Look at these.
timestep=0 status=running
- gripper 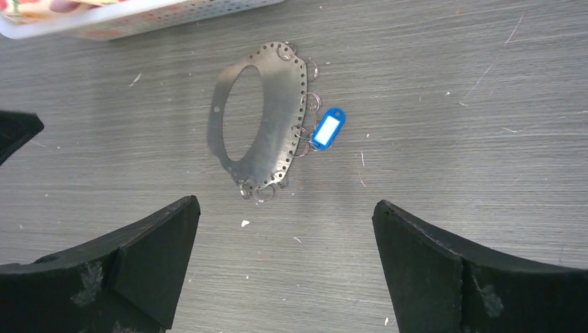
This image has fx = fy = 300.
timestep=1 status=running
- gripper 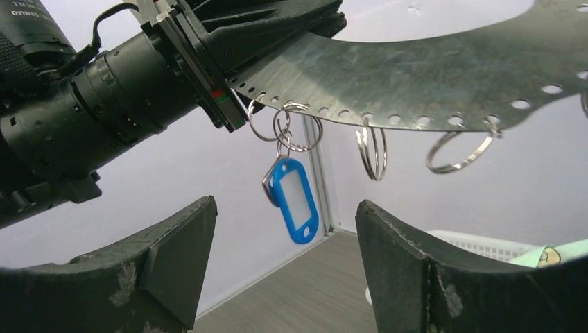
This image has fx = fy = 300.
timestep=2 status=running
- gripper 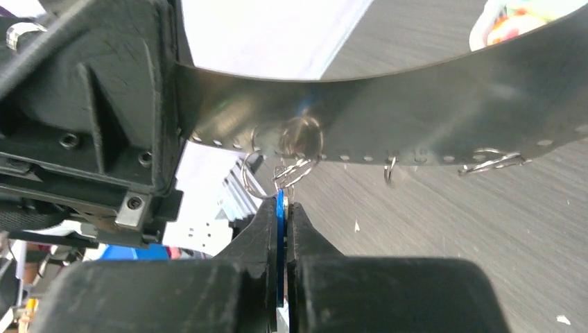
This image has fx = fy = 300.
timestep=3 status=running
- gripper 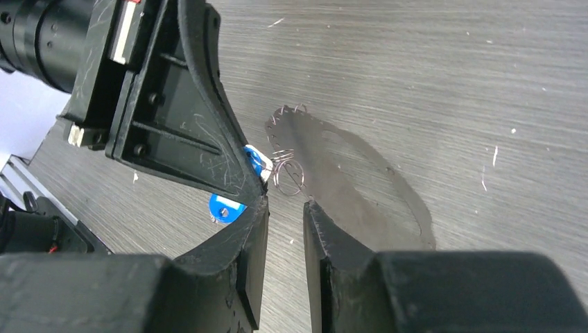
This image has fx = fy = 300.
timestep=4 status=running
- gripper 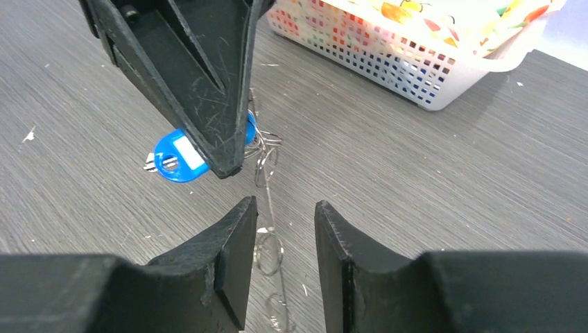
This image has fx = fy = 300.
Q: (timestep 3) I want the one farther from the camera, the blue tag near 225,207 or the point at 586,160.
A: the point at 586,160
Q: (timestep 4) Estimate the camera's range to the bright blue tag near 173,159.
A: roughly 5.0 inches
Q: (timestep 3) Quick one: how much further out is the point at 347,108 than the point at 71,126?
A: roughly 6.8 inches
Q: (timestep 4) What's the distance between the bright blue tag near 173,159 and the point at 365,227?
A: roughly 8.4 inches
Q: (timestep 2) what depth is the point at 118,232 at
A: roughly 8.8 inches
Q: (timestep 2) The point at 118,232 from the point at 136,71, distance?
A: roughly 7.0 inches
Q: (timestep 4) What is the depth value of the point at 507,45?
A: roughly 12.2 inches
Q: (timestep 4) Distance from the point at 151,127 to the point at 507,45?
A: roughly 15.6 inches
